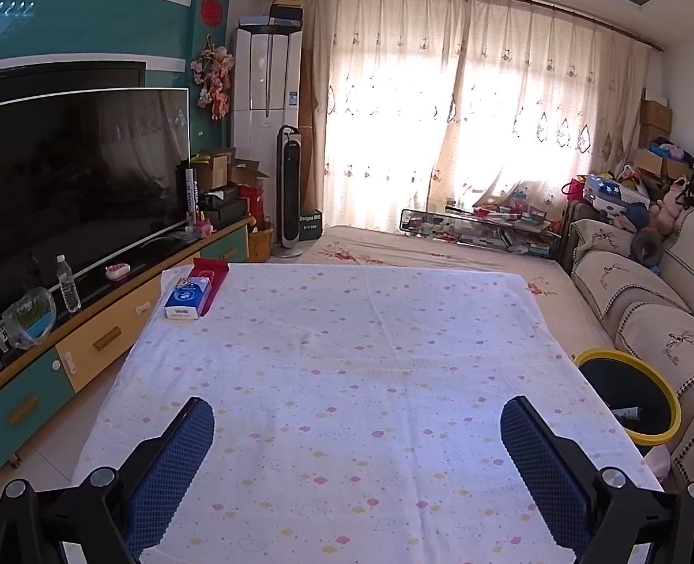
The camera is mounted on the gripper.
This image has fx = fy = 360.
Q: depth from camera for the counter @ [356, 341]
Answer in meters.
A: 0.45 m
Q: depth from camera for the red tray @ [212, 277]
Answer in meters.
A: 0.57 m
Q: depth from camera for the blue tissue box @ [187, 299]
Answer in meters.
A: 0.48 m
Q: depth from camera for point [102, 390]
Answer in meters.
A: 1.21 m
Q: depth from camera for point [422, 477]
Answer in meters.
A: 0.27 m
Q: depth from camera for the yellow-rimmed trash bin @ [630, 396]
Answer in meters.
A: 0.49 m
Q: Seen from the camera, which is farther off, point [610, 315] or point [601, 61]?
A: point [601, 61]
